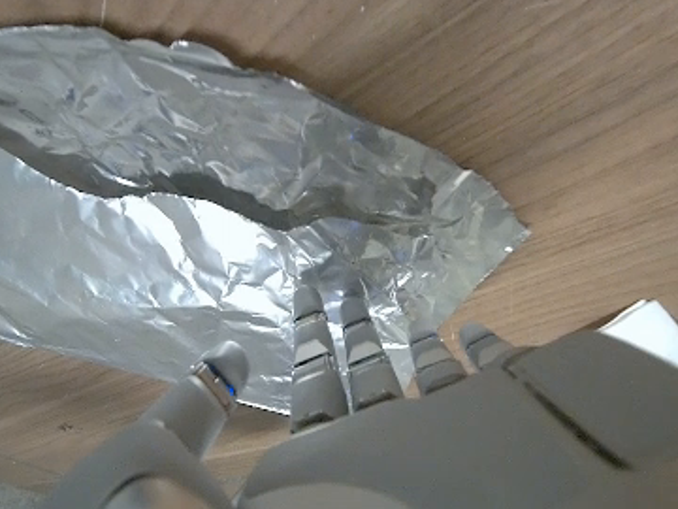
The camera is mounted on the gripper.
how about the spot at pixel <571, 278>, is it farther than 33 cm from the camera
nope
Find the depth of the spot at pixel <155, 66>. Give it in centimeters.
14.5
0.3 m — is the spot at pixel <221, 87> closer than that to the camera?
yep
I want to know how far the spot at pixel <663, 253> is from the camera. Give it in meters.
0.199
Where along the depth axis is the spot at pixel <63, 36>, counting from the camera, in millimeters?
145
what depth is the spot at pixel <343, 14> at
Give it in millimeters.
141
